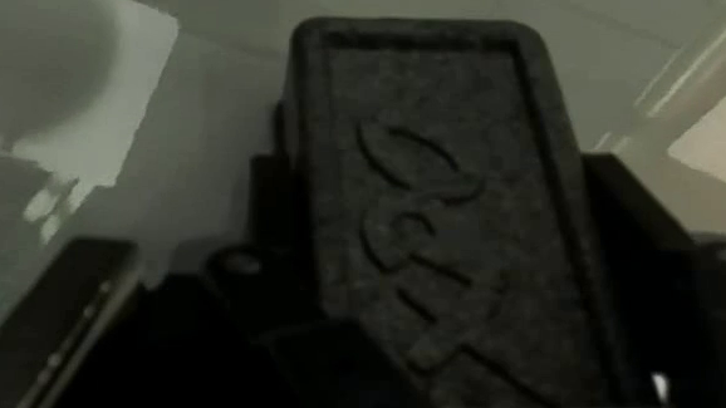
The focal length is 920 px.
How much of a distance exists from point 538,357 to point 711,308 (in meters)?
0.028

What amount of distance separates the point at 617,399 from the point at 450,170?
1.76 inches

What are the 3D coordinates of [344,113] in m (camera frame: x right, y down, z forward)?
(-0.003, -0.016, 0.159)

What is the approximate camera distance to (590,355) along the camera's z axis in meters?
0.138

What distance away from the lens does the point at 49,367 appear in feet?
0.327

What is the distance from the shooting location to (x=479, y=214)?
152 mm

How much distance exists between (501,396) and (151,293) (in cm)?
5.0

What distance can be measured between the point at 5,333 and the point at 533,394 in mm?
72

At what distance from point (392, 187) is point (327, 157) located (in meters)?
0.012

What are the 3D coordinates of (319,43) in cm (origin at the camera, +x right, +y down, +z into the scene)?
(-0.8, -2.9, 16.6)

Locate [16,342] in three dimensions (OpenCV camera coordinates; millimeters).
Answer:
(-39, 16, 104)

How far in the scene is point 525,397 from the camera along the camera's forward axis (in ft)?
0.439

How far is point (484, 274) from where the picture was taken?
5.69 inches

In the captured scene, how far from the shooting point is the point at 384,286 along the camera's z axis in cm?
14.0

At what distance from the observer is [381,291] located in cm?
14.0

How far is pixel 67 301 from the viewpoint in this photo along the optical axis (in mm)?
111

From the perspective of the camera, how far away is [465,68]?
0.561ft
